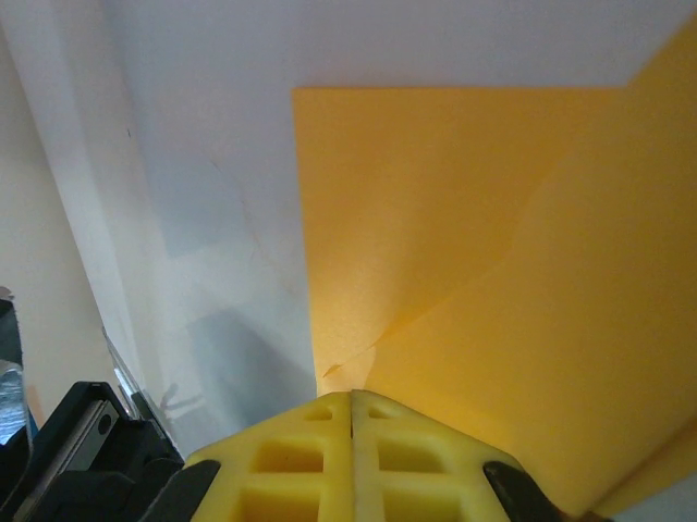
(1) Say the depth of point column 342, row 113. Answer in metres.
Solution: approx. 0.071 m
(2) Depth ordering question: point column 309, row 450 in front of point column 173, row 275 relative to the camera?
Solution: yes
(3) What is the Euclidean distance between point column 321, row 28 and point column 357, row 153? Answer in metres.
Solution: approx. 0.021 m
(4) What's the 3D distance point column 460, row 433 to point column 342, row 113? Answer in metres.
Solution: approx. 0.057 m
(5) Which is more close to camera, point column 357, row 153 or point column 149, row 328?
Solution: point column 357, row 153
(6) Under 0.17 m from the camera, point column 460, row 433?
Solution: yes
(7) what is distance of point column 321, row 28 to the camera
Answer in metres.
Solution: approx. 0.070 m
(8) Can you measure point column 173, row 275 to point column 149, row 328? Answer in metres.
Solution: approx. 0.129 m
